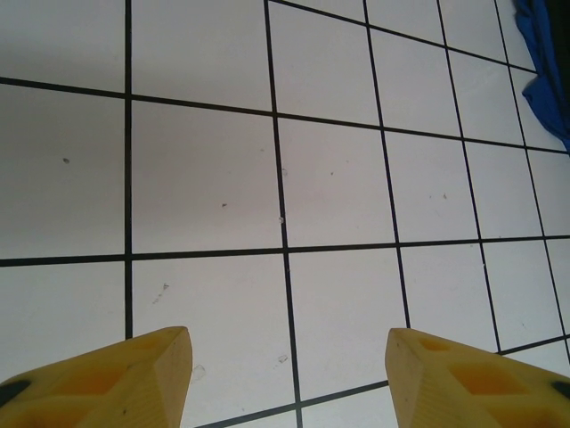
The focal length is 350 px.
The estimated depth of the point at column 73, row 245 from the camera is 191 mm.
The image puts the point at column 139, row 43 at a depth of 228 mm.
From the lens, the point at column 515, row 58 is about 407 mm away.
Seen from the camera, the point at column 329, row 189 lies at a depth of 266 mm.
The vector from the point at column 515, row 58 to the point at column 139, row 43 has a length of 413 mm.
